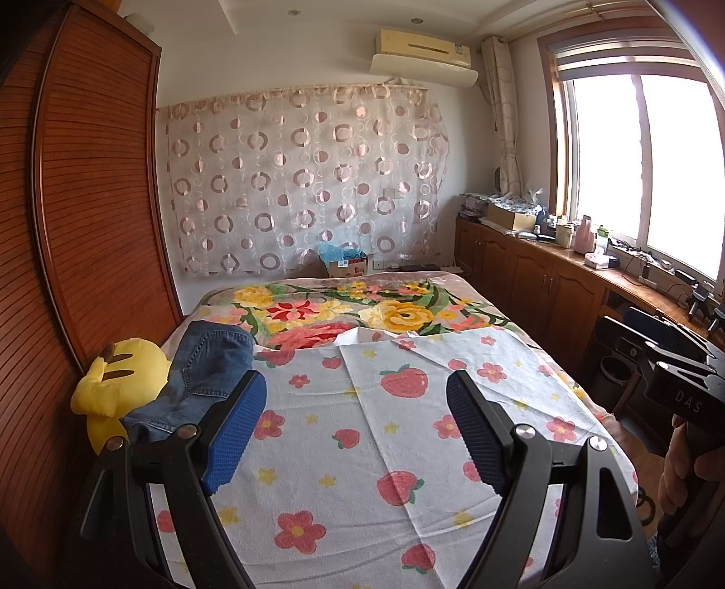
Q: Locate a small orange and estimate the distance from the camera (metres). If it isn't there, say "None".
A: None
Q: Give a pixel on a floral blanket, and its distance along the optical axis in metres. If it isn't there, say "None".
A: [362, 312], 1.193 meters
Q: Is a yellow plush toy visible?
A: Yep
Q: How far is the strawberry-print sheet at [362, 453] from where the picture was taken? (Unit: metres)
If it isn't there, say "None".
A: 0.307
